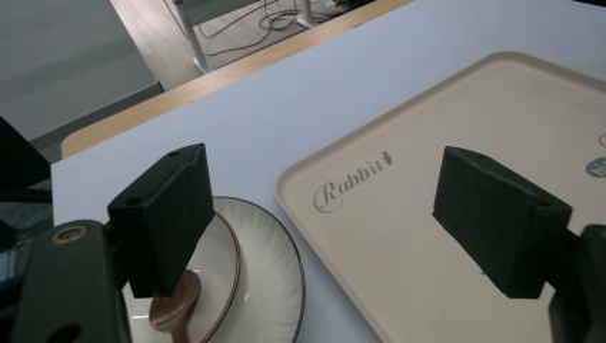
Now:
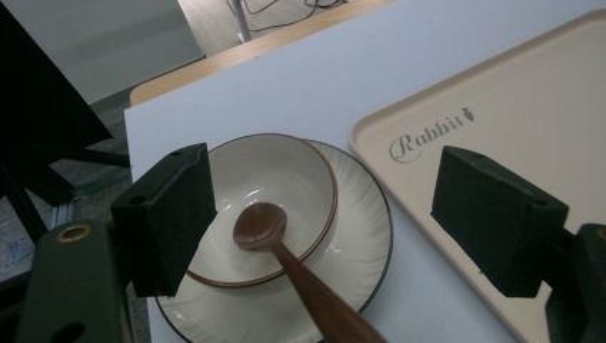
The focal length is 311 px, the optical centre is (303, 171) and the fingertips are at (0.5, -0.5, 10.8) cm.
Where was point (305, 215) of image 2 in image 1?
[224, 277]
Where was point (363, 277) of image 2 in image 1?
[280, 342]
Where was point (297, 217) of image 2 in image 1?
[218, 282]
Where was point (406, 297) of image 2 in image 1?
out of view
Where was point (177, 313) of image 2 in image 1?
out of view
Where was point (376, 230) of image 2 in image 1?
[293, 291]
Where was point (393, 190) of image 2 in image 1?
[316, 243]
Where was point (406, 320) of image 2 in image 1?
out of view
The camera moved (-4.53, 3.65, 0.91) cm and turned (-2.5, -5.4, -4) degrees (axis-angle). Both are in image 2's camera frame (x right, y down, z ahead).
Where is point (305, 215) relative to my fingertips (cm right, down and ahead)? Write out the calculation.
Match in image 1: (224, 277)
Lens distortion: small
Corrected for the turn = (224, 277) rotated by (2.5, 5.4, 4) degrees = (249, 256)
Disparity in x = 249 − 305 = -56 px
Pixels from centre = 249 − 303 = -54 px
Depth = (focal length × move right − pixels from centre × move ahead) / disparity = (311 × (-4.53) − (-54) × 0.91) / (-56) = (-1408.83 − (-49.14)) / (-56) = -1359.69 / (-56) = 24.3 cm
Right of the camera = (x − centre x) × depth / focal length = (305 − 303) × 24.3 / 311 = 0.2 cm
Down from the camera = (y − centre y) × depth / focal length = (215 − 171) × 24.3 / 311 = 3.4 cm
From the fingertips = (right, down, depth) − fingertips = (0.2, 3.4, 24.3) − (0.5, -0.5, 10.8) = (-0.3, 3.9, 13.5) cm
If I closed now, would that point be between the fingertips? no
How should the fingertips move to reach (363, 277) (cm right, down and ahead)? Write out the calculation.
Match in image 1: (280, 342)
Lens distortion: small
Corrected for the turn = (280, 342) rotated by (2.5, 5.4, 4) degrees = (298, 323)
Disparity in x = 298 − 363 = -65 px
Pixels from centre = 298 − 303 = -5 px
Depth = (focal length × move right − pixels from centre × move ahead) / disparity = (311 × (-4.53) − (-5) × 0.91) / (-65) = (-1408.83 − (-4.55)) / (-65) = -1404.28 / (-65) = 21.6 cm
Right of the camera = (x − centre x) × depth / focal length = (363 − 303) × 21.6 / 311 = 4.2 cm
Down from the camera = (y − centre y) × depth / focal length = (277 − 171) × 21.6 / 311 = 7.4 cm
From the fingertips = (right, down, depth) − fingertips = (4.2, 7.4, 21.6) − (0.5, -0.5, 10.8) = (3.7, 7.9, 10.8) cm
If I closed now, would that point be between the fingertips? no
